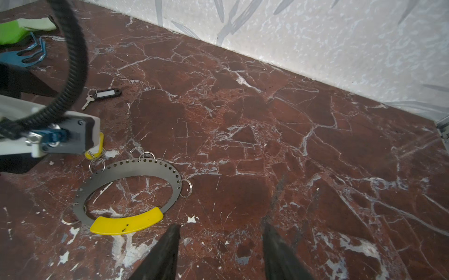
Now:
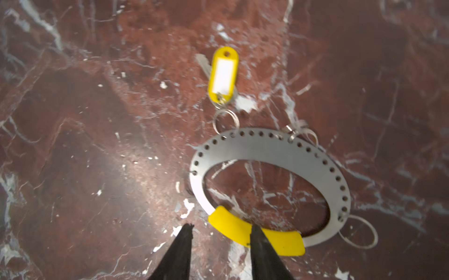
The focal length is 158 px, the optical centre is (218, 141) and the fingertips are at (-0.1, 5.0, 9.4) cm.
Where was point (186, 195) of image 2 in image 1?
[71, 224]
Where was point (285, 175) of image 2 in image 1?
[143, 179]
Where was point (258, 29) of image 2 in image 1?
[114, 120]
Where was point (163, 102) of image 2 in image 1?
[51, 172]
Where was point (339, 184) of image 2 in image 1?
[171, 170]
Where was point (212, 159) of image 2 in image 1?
[89, 190]
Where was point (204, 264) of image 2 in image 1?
[92, 272]
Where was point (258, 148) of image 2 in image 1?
[120, 170]
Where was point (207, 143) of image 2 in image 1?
[85, 182]
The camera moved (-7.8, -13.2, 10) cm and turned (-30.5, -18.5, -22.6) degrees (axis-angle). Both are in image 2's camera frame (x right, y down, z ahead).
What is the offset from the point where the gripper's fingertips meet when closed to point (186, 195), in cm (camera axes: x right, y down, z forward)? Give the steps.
Match in image 1: (71, 224)
Lens distortion: small
Without the rotation = (71, 224) rotated by (30.5, 18.5, 22.6) degrees = (148, 89)
Shift in y = 89 - 195 = -106 px
Pixels from centre = 89 - 141 = -52 px
Depth = (focal length * move down - pixels from centre * move ahead) / shift = (158 * (-13.2) - (-52) * 10) / (-106) = (-2085.6 - (-520)) / (-106) = -1565.6 / (-106) = 14.8 cm
Right of the camera: about -3.1 cm
Down from the camera: about 4.8 cm
Offset = (right, down, depth) - fingertips = (-3.1, 4.8, 14.8) - (-0.1, 5.0, 9.4) = (-3.0, -0.2, 5.4) cm
Would the fingertips close on that exact spot? no
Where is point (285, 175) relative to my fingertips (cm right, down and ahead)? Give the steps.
Match in image 1: (143, 179)
Lens distortion: small
Without the rotation = (143, 179) rotated by (30.5, 18.5, 22.6) degrees = (205, 73)
Shift in y = 73 - 175 = -102 px
Pixels from centre = 73 - 141 = -68 px
Depth = (focal length * move down - pixels from centre * move ahead) / shift = (158 * (-13.2) - (-68) * 10) / (-102) = (-2085.6 - (-680)) / (-102) = -1405.6 / (-102) = 13.8 cm
Right of the camera: about 5.8 cm
Down from the camera: about 2.8 cm
Offset = (right, down, depth) - fingertips = (5.8, 2.8, 13.8) - (-0.1, 5.0, 9.4) = (5.9, -2.2, 4.4) cm
Would the fingertips close on that exact spot? no
